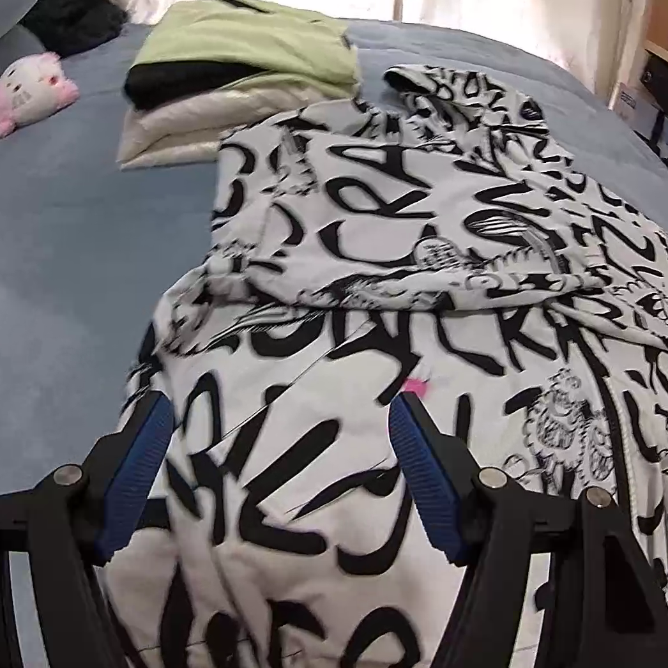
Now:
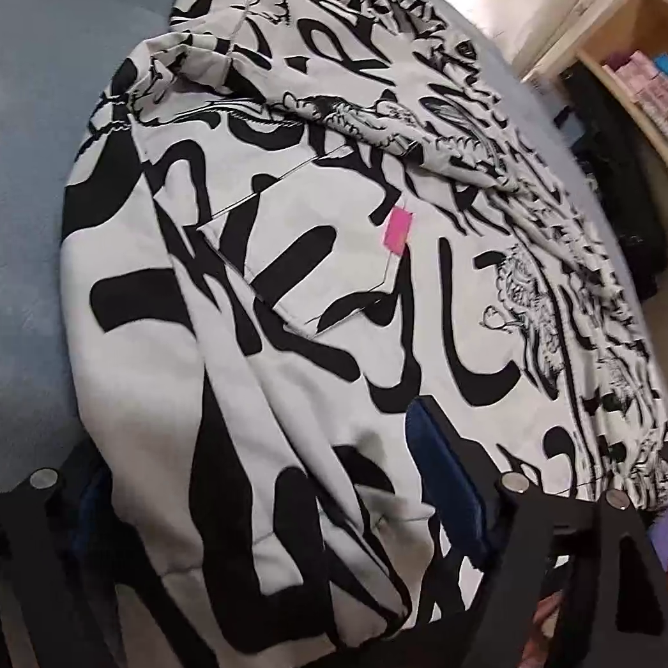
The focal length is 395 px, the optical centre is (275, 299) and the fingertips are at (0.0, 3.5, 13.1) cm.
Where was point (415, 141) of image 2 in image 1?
[441, 291]
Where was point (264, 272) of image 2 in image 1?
[261, 474]
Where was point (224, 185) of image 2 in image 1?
[237, 407]
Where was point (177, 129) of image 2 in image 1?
[204, 361]
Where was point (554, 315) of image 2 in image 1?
[610, 433]
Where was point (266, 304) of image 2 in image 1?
[253, 503]
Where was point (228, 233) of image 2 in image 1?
[235, 447]
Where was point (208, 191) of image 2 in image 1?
[221, 417]
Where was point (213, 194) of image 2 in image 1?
[226, 417]
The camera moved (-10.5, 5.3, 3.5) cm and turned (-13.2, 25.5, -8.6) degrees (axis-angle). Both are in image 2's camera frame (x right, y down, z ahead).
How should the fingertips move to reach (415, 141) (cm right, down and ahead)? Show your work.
In image 1: (441, 291)
Lens distortion: large, but it mostly cancels out here
With the camera's turn undone = (441, 291) rotated by (13.2, -25.5, 8.6) degrees = (264, 212)
Shift in x = 264 - 415 = -151 px
Pixels from centre = 264 - 275 = -11 px
Depth = (focal length · move right - pixels from centre · move ahead) / shift = (395 · (-10.5) - (-11) · 3.5) / (-151) = (-4147.5 - (-38.5)) / (-151) = -4109 / (-151) = 27.2 cm
Right of the camera ≈ 10.8 cm
Down from the camera ≈ -12.1 cm
From the fingertips = (right, down, depth) - fingertips = (10.8, -12.1, 27.2) - (0.0, 3.5, 13.1) = (10.8, -15.6, 14.1) cm
Is that point where the fingertips would close? no
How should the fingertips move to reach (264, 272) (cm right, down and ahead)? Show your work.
In image 1: (261, 474)
Lens distortion: small
With the camera's turn undone = (261, 474) rotated by (13.2, -25.5, 8.6) degrees = (55, 370)
Shift in x = 55 - 264 = -209 px
Pixels from centre = 55 - 275 = -220 px
Depth = (focal length · move right - pixels from centre · move ahead) / shift = (395 · (-10.5) - (-220) · 3.5) / (-209) = (-4147.5 - (-770)) / (-209) = -3377.5 / (-209) = 16.2 cm
Right of the camera = (x - centre x) · depth / focal length = (264 - 275) · 16.2 / 395 = -0.5 cm
Down from the camera = (y - centre y) · depth / focal length = (272 - 299) · 16.2 / 395 = -1.1 cm
From the fingertips = (right, down, depth) - fingertips = (-0.5, -1.1, 16.2) - (0.0, 3.5, 13.1) = (-0.5, -4.6, 3.1) cm
Is that point where the fingertips would close? no
